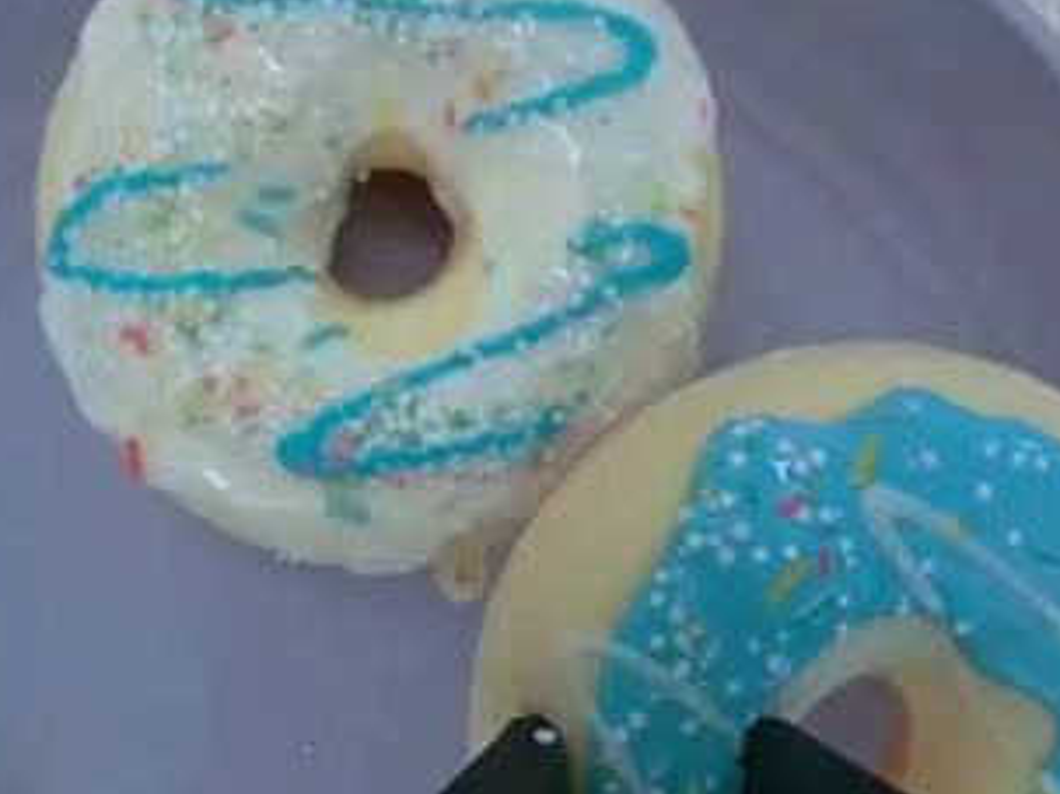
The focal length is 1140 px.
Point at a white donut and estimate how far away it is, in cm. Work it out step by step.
Position in the image: (355, 424)
Edge pixels: (43, 251), (715, 251)
Span in pixels = 715 - 43 = 672 px
Real span ≈ 7.6 cm
Depth = focal length · real span / span in pixels = 1140 · 7.6 / 672 = 12.9 cm
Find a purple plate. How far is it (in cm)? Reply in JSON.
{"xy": [43, 753], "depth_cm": 16.0}
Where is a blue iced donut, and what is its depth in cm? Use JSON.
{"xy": [869, 512], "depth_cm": 10.0}
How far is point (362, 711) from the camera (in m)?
0.16
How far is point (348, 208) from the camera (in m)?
0.14
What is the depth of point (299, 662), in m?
0.16
